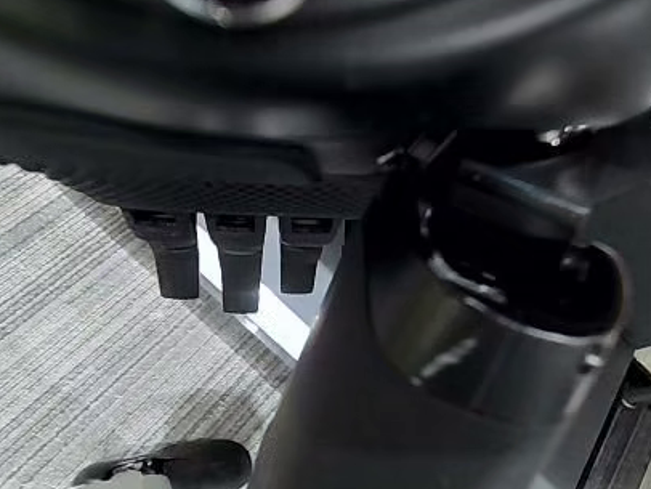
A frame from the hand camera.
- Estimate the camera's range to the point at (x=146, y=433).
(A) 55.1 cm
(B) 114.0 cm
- (A)
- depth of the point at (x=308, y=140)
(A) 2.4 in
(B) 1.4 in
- (A)
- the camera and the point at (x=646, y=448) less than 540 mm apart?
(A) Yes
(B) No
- (B)
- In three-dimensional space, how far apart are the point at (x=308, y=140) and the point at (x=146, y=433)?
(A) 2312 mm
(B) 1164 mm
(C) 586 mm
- (C)
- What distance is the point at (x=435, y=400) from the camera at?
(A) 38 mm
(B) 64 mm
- (B)
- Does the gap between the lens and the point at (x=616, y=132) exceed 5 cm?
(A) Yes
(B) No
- (A)
